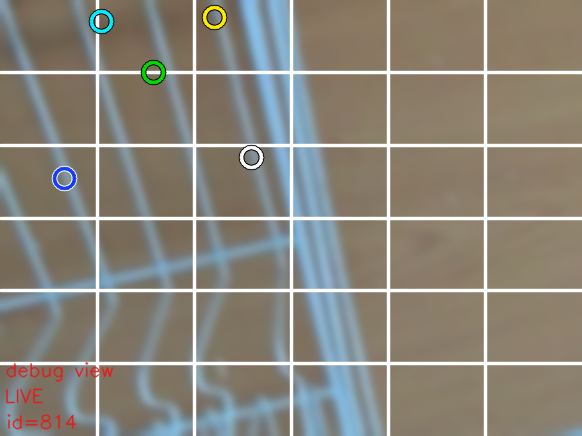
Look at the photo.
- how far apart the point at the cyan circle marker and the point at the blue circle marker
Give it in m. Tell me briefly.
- Approximately 0.085 meters.
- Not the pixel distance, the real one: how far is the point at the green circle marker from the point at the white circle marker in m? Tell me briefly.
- roughly 0.067 meters
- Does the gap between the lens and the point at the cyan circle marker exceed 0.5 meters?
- Nope
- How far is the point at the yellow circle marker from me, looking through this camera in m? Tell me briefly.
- 0.374 meters from the camera.
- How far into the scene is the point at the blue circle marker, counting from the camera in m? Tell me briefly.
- Around 0.410 meters.
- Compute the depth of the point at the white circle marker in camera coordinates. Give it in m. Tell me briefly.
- 0.415 meters from the camera.
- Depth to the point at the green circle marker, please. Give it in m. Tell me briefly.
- Estimated at 0.386 meters.
